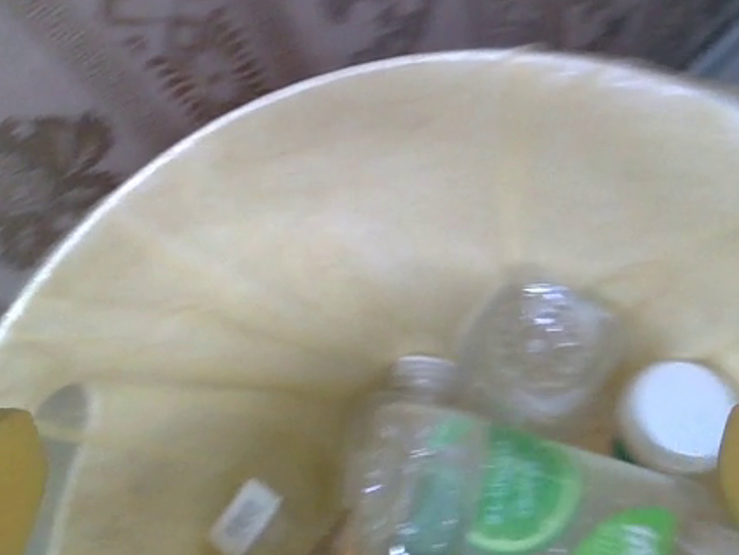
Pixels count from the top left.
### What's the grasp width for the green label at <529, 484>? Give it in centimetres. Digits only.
3

